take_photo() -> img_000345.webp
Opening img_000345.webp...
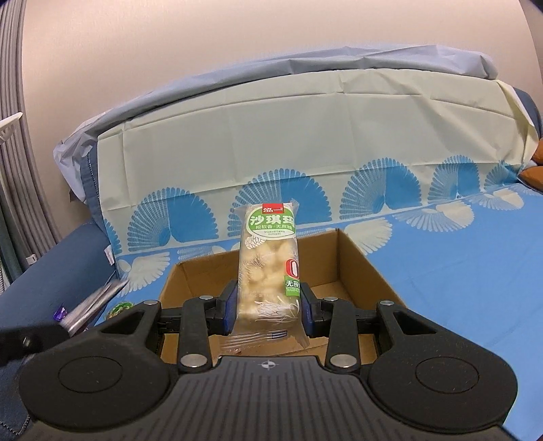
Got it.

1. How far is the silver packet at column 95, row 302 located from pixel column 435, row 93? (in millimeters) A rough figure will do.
~1172 millimeters.
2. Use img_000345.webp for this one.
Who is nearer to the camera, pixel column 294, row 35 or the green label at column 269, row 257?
The green label at column 269, row 257.
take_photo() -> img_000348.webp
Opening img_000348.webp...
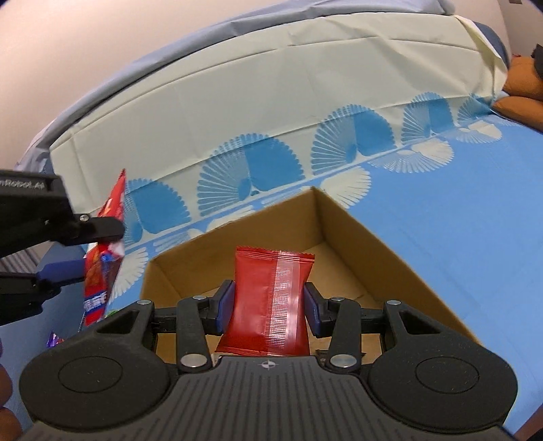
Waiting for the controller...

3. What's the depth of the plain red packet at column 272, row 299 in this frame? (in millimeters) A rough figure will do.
~138 millimeters.
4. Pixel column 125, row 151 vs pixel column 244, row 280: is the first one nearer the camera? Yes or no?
No.
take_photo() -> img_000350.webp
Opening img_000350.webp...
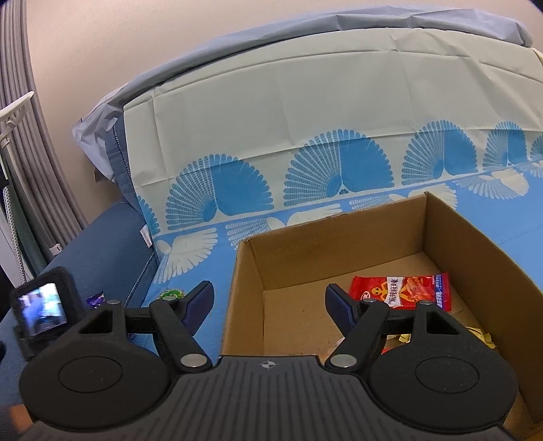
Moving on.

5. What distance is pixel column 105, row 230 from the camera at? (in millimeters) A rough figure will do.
~501 millimeters.
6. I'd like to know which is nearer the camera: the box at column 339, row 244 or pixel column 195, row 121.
The box at column 339, row 244.
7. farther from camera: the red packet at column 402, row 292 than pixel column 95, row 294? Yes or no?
No.
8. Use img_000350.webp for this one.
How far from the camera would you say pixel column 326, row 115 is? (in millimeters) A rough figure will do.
~546 millimeters.
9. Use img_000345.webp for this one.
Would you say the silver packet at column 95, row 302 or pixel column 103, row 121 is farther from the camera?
Pixel column 103, row 121.
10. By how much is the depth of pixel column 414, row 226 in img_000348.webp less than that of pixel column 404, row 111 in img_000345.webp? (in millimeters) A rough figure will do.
220 millimeters.
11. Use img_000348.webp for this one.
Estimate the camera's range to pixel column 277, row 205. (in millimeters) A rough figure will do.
~374 millimeters.
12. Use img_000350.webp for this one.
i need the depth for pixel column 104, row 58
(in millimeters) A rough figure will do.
~596 millimeters.
